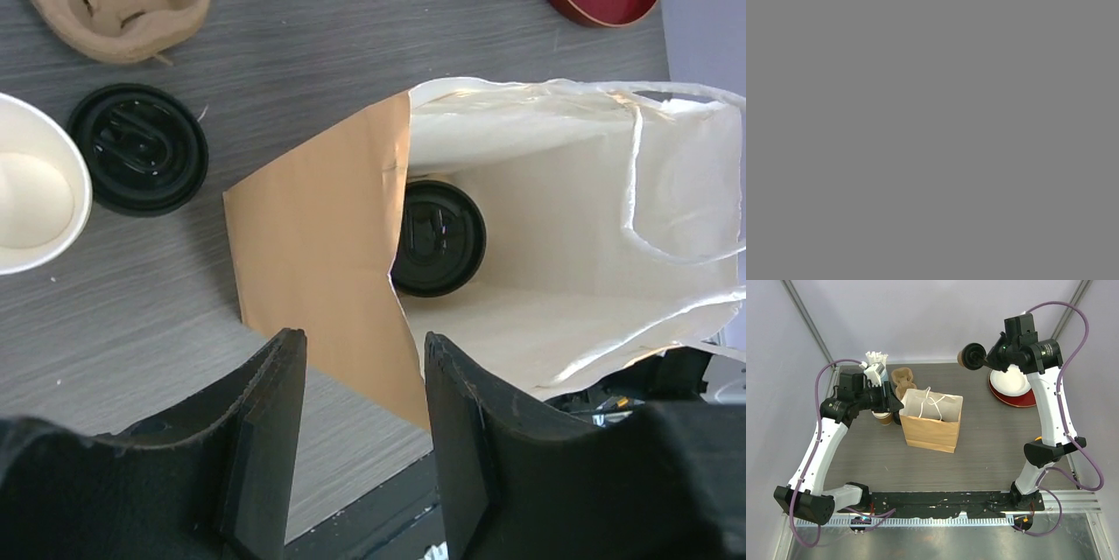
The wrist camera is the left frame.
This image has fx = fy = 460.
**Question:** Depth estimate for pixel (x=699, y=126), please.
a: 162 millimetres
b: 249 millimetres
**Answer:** b: 249 millimetres

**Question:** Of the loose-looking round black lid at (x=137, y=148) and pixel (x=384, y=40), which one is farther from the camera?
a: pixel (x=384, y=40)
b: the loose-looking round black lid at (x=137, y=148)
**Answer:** a: pixel (x=384, y=40)

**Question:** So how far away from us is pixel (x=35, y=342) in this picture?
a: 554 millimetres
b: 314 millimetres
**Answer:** b: 314 millimetres

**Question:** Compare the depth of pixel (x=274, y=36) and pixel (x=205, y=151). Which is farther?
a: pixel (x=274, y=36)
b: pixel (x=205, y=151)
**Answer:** a: pixel (x=274, y=36)

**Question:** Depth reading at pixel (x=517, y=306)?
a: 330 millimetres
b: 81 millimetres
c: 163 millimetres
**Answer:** a: 330 millimetres

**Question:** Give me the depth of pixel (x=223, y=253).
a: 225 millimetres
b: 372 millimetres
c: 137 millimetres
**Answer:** b: 372 millimetres

